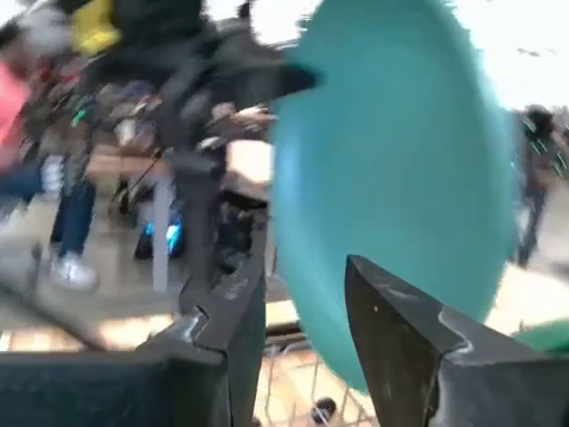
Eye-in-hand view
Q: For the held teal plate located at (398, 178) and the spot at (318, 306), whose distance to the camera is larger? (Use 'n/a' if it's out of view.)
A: The spot at (318, 306).
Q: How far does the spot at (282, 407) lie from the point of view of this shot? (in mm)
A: About 628mm.
